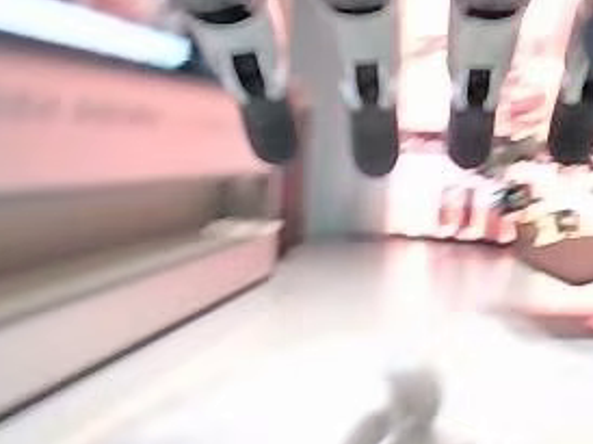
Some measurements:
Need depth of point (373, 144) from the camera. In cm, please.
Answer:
20 cm
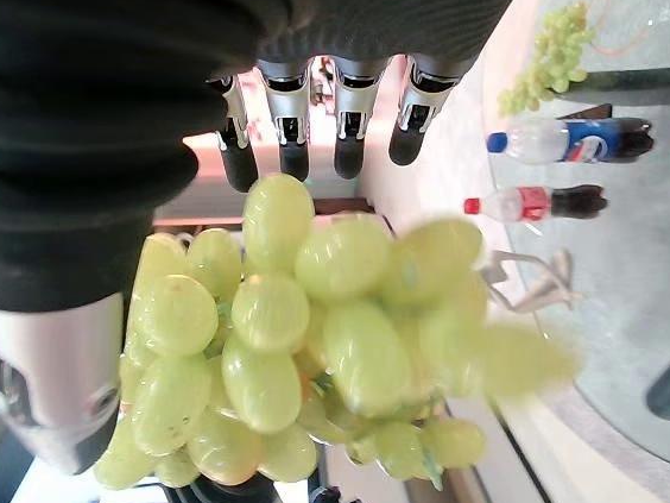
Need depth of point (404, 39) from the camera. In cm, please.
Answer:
9 cm
